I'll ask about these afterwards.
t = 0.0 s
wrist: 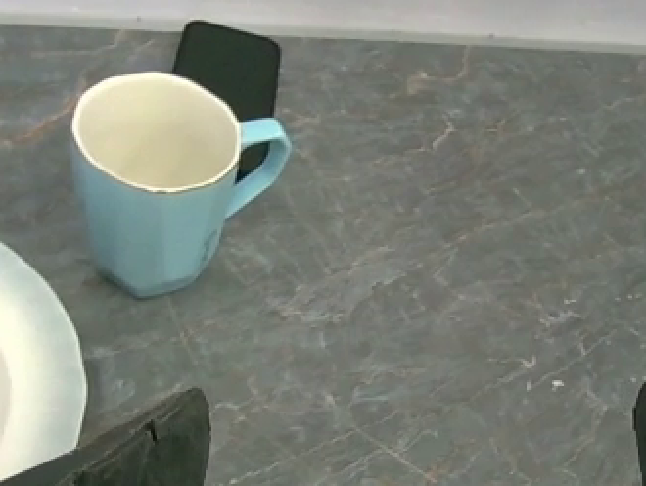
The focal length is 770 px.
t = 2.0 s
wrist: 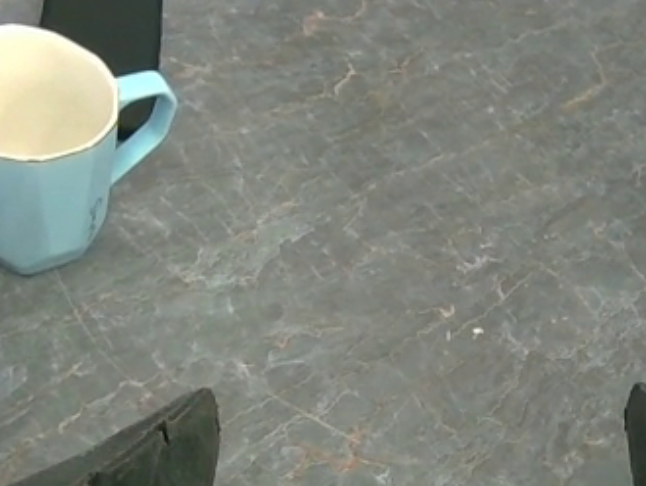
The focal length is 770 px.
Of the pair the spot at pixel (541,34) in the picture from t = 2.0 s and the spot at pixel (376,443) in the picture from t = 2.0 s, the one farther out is the spot at pixel (541,34) in the picture from t = 2.0 s.
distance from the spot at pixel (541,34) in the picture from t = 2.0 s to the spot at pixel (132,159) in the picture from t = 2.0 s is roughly 46 centimetres
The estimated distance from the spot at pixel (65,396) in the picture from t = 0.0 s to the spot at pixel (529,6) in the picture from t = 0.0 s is 60 centimetres.
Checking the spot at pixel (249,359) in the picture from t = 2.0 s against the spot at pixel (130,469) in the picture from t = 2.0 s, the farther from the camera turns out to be the spot at pixel (249,359) in the picture from t = 2.0 s.
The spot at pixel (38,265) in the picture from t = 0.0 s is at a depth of 47 centimetres.
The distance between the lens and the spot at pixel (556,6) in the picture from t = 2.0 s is 78 centimetres.
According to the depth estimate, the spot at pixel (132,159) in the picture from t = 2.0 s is 45 centimetres from the camera.
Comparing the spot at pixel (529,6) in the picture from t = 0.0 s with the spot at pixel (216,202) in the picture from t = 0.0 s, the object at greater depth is the spot at pixel (529,6) in the picture from t = 0.0 s.
